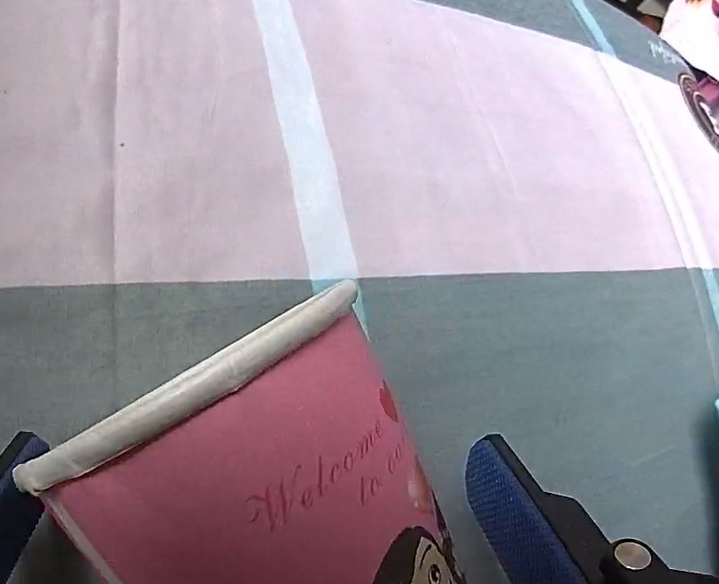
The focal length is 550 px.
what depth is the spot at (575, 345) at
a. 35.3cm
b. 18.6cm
b. 18.6cm
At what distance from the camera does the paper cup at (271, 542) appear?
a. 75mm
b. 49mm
a. 75mm
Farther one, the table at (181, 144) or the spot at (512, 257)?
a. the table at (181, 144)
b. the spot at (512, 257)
b. the spot at (512, 257)
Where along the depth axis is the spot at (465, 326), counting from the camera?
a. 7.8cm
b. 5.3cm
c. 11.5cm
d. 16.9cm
d. 16.9cm
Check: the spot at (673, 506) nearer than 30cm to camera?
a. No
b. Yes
b. Yes
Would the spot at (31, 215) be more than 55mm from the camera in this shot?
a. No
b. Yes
b. Yes
